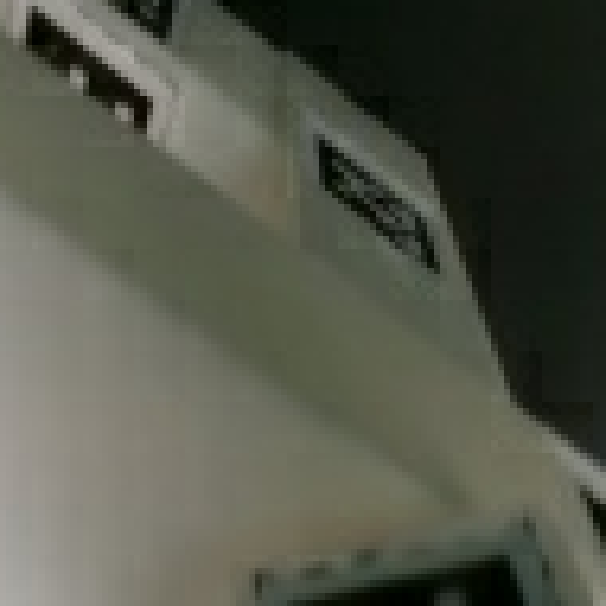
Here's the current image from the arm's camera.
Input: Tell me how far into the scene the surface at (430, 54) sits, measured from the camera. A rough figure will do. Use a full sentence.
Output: The camera sees the surface at (430, 54) at a depth of 19 cm.
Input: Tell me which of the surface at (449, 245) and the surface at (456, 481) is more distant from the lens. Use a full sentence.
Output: Out of the surface at (449, 245) and the surface at (456, 481), the one further from the camera is the surface at (449, 245).
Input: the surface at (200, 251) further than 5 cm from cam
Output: Yes.
